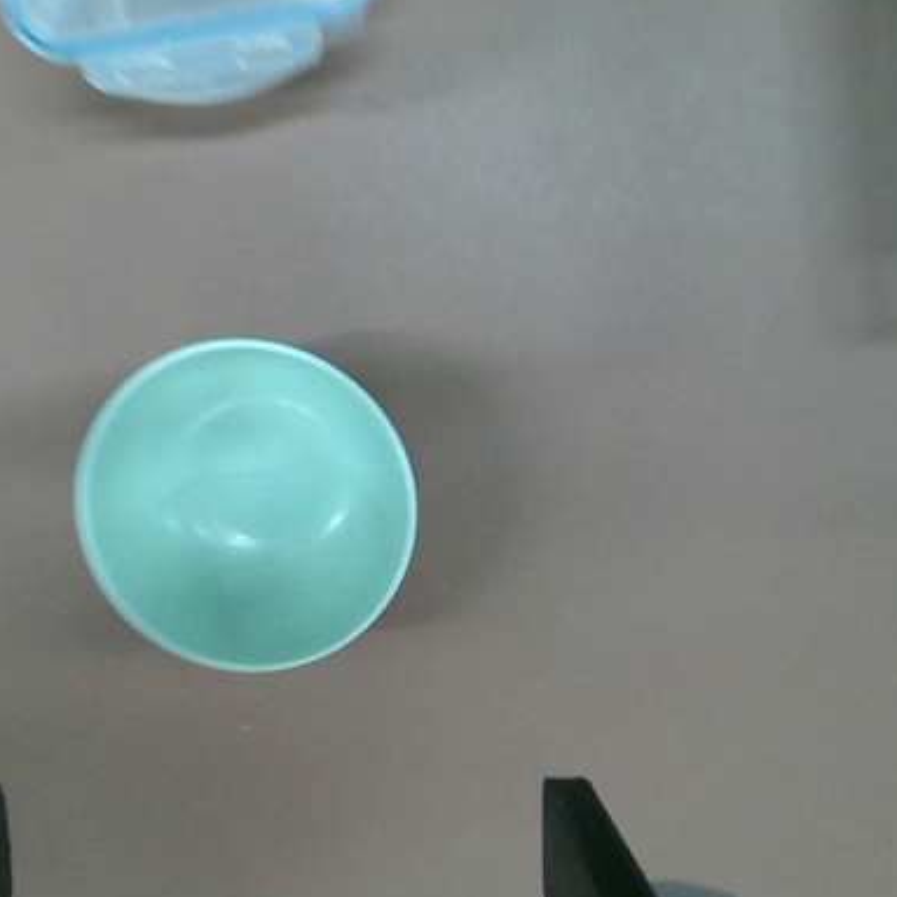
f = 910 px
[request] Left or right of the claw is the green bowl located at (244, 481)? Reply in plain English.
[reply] Measured against the claw, the green bowl located at (244, 481) lies left.
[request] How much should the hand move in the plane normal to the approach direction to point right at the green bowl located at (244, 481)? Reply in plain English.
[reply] To center the green bowl located at (244, 481) on the tool axis, the gripper moves 2.7 centimetres to the left and 2.6 centimetres up.
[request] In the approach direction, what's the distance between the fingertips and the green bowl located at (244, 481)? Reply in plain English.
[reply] Projected onto the approach axis, the distance from the fingertips to the green bowl located at (244, 481) comes to 24.4 centimetres.
